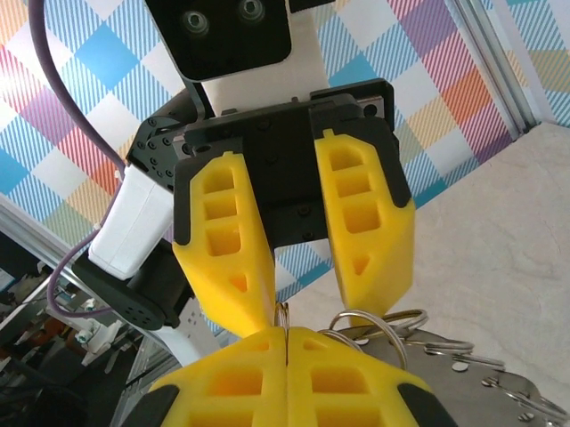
<question>Q: distance between the surface at (x=79, y=406) and the surface at (x=497, y=188)?</question>
<answer>146.5 in</answer>
<question>The surface at (x=295, y=271): less than 20 in from camera? Answer yes or no.</question>
<answer>no</answer>
<question>how far is the surface at (x=454, y=320) from the surface at (x=295, y=271) in real life</question>
<answer>17.4 in</answer>
<question>How far is the surface at (x=79, y=406) beyond the surface at (x=440, y=185) as seen from the camera?</question>
<answer>88.8 in</answer>
<question>Along the viewing direction, how far away is the surface at (x=143, y=24)?</question>
<answer>25.6 in</answer>
